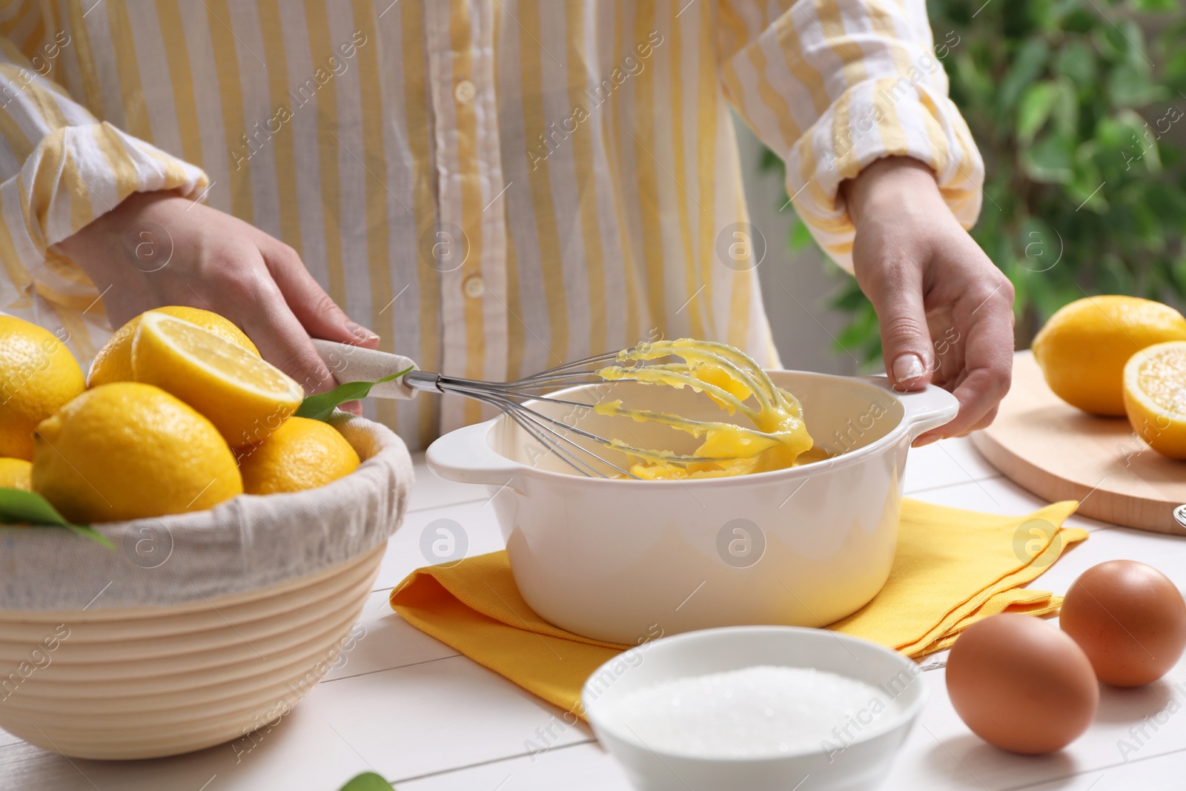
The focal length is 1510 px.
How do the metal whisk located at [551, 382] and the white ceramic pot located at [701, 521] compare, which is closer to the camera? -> the white ceramic pot
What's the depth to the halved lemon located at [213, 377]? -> about 54.1 cm
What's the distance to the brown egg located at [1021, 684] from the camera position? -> about 52.7 cm
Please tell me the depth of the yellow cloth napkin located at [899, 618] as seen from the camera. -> about 63.5 cm
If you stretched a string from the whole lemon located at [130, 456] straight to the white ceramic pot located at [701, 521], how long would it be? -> about 21.8 cm
